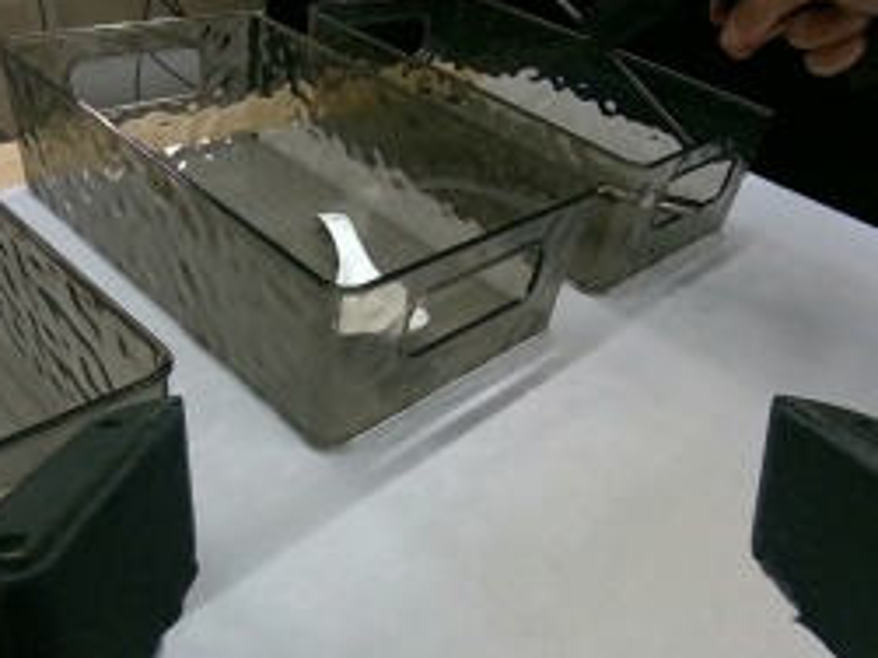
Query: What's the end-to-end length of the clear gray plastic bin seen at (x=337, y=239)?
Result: 0.27 m, roughly.
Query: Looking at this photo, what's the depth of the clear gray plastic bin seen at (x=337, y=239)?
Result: 0.39 m, roughly.
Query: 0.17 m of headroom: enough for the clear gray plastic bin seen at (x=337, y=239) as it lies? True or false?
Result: True.
